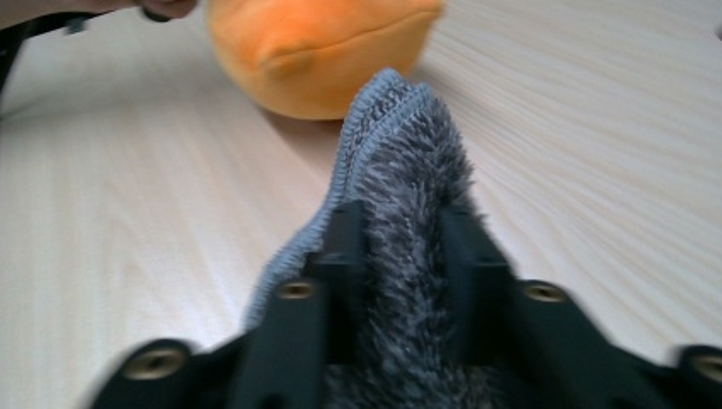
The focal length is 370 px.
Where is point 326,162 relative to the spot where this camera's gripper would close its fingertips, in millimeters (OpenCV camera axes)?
(-30, -35, 122)

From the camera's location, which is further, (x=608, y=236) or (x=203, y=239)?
(x=203, y=239)

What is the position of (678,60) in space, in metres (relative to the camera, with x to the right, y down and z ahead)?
(0.227, -0.103, 0.261)

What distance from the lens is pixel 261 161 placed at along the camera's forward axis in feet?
0.80

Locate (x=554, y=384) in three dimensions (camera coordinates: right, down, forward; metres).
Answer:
(0.027, 0.025, 0.050)

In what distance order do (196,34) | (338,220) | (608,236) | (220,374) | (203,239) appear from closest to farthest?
(220,374), (338,220), (608,236), (203,239), (196,34)

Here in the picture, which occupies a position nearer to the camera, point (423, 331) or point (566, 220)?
point (423, 331)

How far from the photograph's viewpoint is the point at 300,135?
0.842ft

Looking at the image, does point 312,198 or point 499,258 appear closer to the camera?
point 499,258

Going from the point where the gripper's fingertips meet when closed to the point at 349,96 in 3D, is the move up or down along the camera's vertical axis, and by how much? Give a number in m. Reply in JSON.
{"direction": "up", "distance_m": 0.072}

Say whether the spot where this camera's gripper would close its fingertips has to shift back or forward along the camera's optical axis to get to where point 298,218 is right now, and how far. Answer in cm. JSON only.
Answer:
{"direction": "forward", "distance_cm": 9.5}

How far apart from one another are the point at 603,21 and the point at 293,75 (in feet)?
0.92

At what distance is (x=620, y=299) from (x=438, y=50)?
234 mm

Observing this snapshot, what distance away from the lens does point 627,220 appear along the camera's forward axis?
18.1 cm

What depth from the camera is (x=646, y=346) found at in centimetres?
14.2

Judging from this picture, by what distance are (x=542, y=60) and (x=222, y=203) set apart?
25.6 centimetres

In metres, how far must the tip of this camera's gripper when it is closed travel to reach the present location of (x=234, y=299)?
0.10

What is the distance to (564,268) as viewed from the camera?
16.9 cm

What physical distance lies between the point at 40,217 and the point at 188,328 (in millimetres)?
147

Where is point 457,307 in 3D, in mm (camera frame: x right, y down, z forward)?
(20, 21, 76)

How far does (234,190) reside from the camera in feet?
0.75

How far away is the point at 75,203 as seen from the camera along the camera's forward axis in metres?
0.24

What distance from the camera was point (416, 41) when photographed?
0.21 m

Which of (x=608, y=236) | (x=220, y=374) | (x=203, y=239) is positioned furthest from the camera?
(x=203, y=239)

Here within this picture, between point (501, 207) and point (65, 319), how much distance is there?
229 mm

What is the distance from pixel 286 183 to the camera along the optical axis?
0.748 feet

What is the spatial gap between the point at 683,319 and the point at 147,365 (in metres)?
0.19
